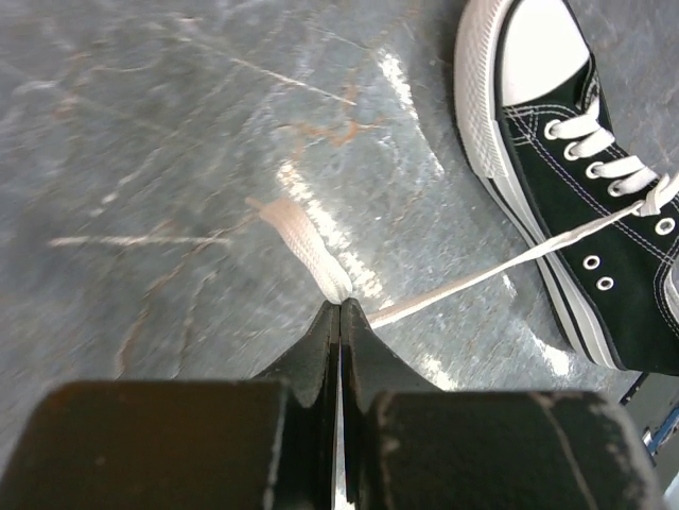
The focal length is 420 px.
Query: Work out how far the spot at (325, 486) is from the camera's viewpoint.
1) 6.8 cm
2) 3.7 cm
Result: 1
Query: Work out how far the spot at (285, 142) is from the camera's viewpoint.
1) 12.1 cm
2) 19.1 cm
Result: 2
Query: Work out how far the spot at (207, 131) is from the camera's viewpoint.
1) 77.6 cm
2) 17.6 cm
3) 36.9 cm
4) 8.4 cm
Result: 2
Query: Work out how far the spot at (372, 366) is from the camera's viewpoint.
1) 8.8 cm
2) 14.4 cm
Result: 1
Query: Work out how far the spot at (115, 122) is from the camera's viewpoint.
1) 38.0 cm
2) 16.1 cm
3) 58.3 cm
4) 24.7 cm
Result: 2
